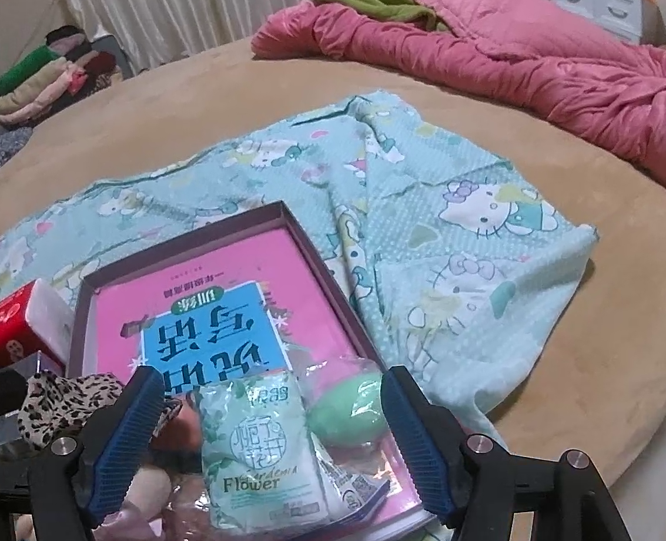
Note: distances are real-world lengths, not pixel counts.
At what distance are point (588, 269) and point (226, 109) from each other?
2.247 ft

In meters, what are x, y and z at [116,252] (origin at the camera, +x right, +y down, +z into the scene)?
(-0.260, -0.022, 0.382)

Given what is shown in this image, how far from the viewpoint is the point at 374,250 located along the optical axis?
1.040 feet

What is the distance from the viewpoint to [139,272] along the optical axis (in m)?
0.323

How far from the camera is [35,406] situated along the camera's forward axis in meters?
0.145

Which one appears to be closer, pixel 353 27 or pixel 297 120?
pixel 297 120

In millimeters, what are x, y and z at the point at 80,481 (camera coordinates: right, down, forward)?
(-53, 47, 55)

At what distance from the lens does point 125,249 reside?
384 mm

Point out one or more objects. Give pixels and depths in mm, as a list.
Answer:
- shallow purple-rimmed box (188, 238): 331 mm
- pink quilt (518, 56): 477 mm
- green tissue pack (259, 455): 136 mm
- pink book (224, 279): 316 mm
- leopard-print scrunchie (59, 402): 156 mm
- red tissue box (0, 326): 197 mm

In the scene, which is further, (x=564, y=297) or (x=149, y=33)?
(x=149, y=33)

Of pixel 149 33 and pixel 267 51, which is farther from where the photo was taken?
pixel 149 33

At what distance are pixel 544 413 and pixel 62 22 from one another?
118.48 inches

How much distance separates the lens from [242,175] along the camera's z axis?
45.5 centimetres

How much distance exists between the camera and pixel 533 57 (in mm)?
473

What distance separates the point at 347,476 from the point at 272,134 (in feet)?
1.653

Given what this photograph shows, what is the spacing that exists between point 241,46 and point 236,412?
1.540 m

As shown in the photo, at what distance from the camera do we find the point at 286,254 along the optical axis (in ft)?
1.078

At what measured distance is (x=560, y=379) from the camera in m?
0.213
